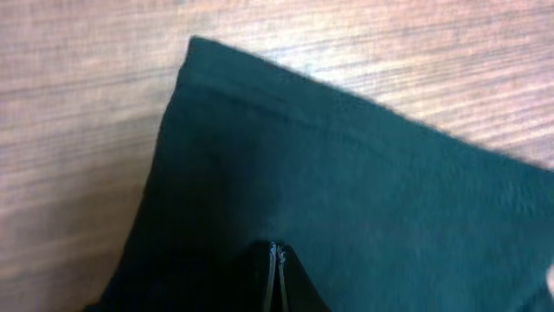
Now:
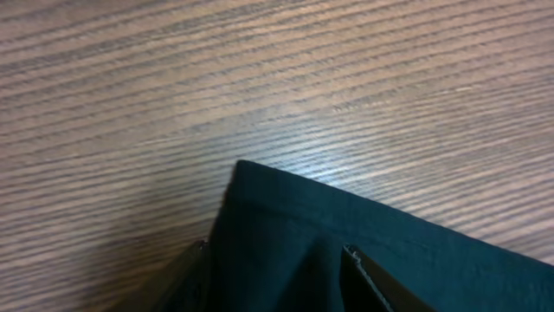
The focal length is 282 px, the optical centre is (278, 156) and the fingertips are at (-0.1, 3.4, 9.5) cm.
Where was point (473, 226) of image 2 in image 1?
[482, 127]
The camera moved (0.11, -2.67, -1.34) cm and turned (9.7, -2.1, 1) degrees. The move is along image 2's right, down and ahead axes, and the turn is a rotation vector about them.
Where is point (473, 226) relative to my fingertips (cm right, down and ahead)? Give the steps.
Same point in image 1: (482, 127)
Lens distortion: small
With the camera's turn undone = (482, 127) rotated by (-9.7, 2.1, -1) degrees = (497, 171)
Shift in y = 171 - 226 = -55 px
Pixels from centre = 171 - 156 = 15 px
Depth = (focal length × move down - pixels from centre × move ahead) / shift = (282 × (-2.67) - 15 × (-1.34)) / (-55) = (-752.94 - (-20.1)) / (-55) = -732.84 / (-55) = 13.3 cm
Right of the camera = (x - centre x) × depth / focal length = (473 - 278) × 13.3 / 282 = 9.2 cm
Down from the camera = (y - centre y) × depth / focal length = (226 - 156) × 13.3 / 282 = 3.3 cm
From the fingertips = (right, down, depth) - fingertips = (9.2, 3.3, 13.3) - (-0.1, 3.4, 9.5) = (9.3, -0.1, 3.8) cm
Is that point where the fingertips would close? no
